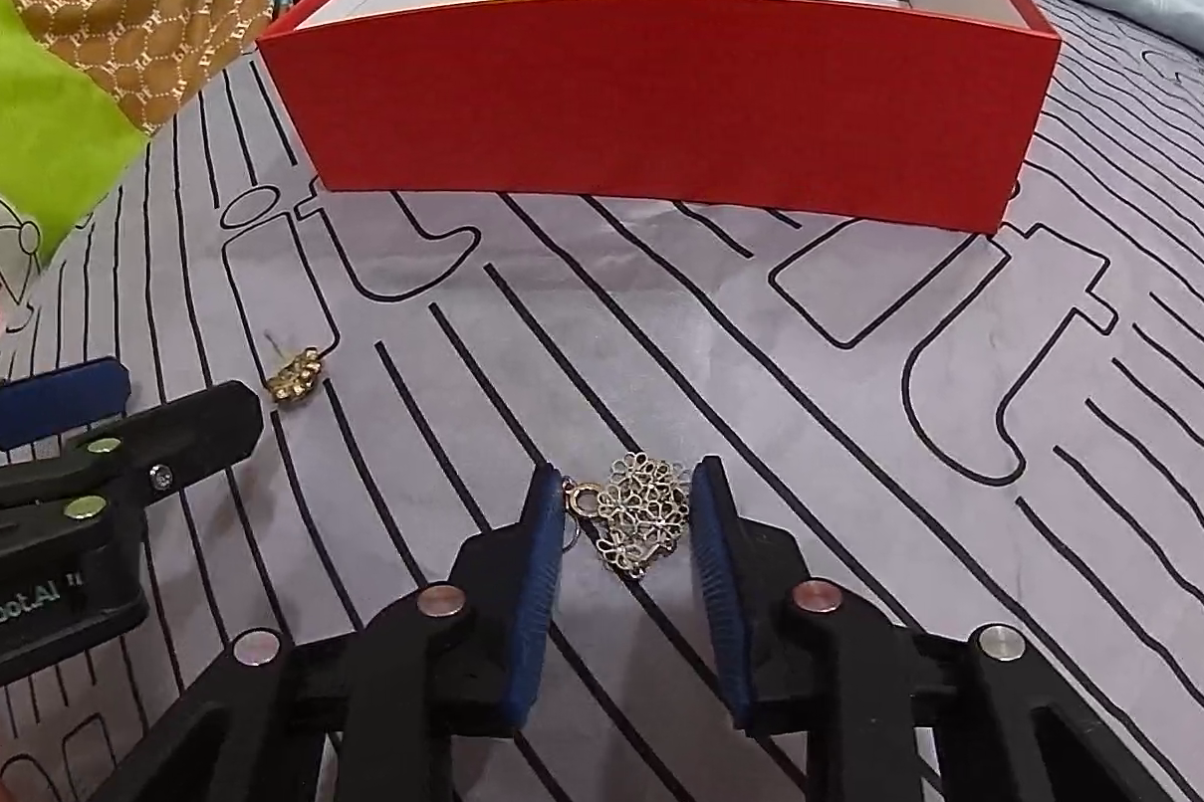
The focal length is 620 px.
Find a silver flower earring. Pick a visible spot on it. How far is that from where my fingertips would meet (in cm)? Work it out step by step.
Where the fingertips would meet: at (633, 502), depth ≈ 12.9 cm
Silver flower earring: at (641, 517), depth ≈ 12.5 cm
Ahead = object depth − fingertip depth = 12.5 − 12.9 = -0.4 cm
Right of the fingertips ≈ 0.2 cm
Down from the fingertips ≈ 0.2 cm
Distance = √(ahead² + right² + down²) = √((-0.4)² + 0.2² + 0.2²) = 0.5 cm
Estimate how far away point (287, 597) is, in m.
0.119
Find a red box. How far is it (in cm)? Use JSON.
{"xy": [654, 100], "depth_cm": 15.0}
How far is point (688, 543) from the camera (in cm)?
12.1
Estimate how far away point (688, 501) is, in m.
0.125
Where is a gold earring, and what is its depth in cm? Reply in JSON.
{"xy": [296, 375], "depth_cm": 15.2}
